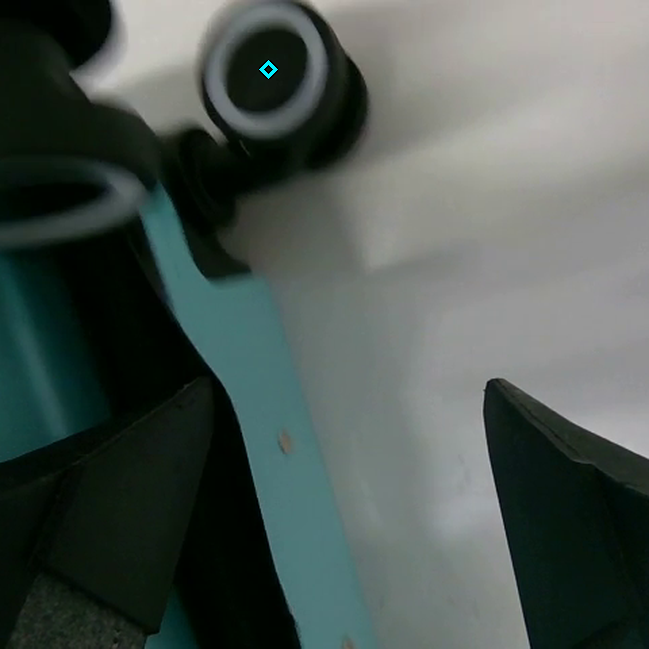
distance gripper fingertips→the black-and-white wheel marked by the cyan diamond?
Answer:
11.8 cm.
